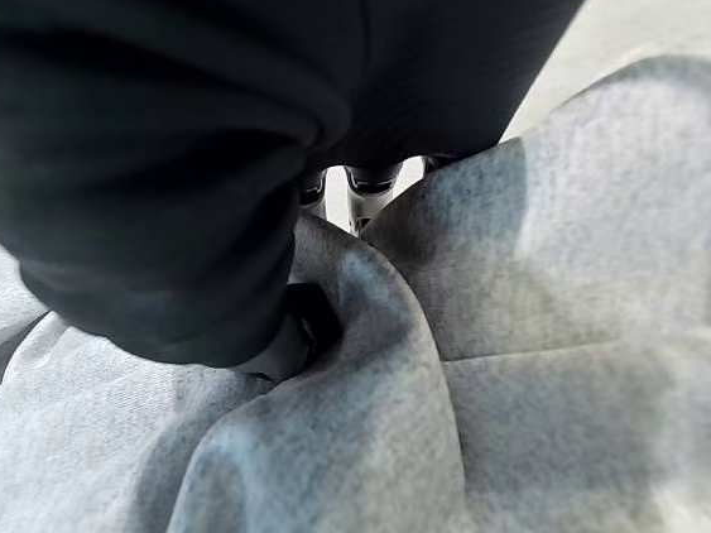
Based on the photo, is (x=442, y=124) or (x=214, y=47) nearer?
(x=214, y=47)

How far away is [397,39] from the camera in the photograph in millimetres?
68

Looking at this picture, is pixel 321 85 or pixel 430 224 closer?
pixel 321 85

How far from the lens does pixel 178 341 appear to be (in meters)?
0.070

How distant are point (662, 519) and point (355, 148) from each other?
0.107 m

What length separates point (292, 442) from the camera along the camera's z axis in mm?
82

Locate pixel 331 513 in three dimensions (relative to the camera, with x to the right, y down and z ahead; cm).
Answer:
(-0.5, 4.7, 7.4)

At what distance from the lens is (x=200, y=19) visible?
0.142 feet

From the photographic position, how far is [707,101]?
0.113 m

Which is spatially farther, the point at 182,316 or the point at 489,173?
the point at 489,173

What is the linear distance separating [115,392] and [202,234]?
0.076 m

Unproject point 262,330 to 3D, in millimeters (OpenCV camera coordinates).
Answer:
(-20, 14, 85)

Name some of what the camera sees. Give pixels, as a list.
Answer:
- shirt [472,384]

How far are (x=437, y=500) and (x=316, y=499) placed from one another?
28mm

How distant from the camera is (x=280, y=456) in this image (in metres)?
0.081

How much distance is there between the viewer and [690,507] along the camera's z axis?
89mm

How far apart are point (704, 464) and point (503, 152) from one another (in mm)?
85

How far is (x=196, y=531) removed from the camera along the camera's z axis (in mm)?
79
